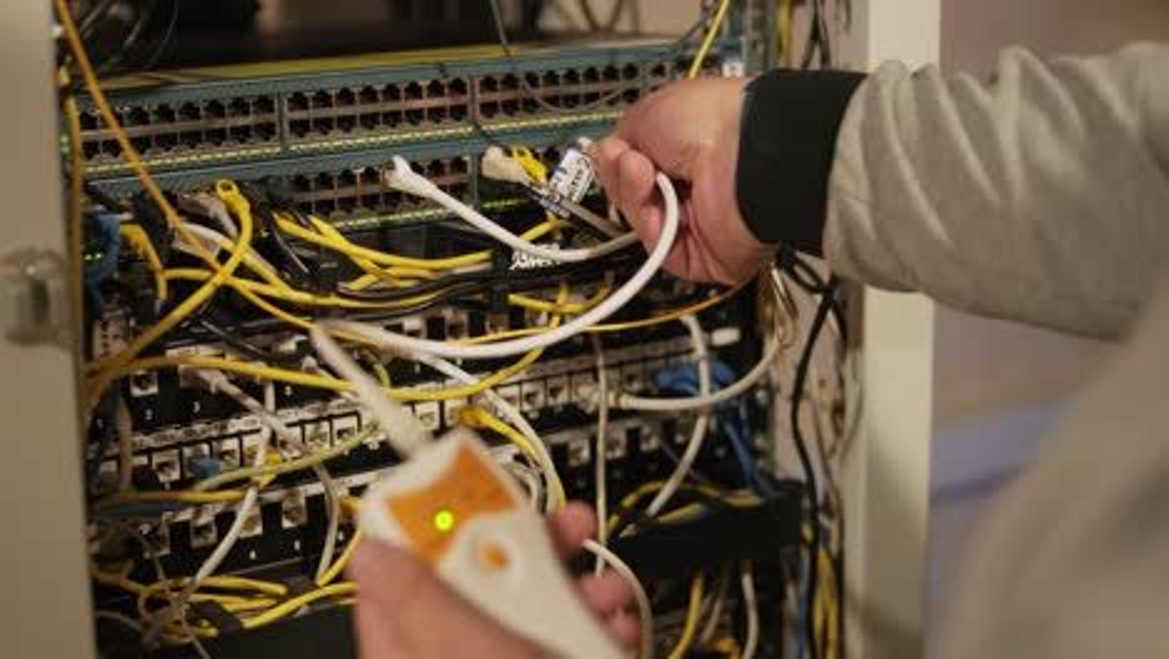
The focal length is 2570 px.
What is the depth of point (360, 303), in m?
1.503
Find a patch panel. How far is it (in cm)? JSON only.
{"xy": [370, 103], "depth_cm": 154.1}
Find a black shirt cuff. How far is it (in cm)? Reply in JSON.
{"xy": [790, 153], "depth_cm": 145.0}
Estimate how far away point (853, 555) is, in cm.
170.1
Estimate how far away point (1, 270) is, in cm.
127.4
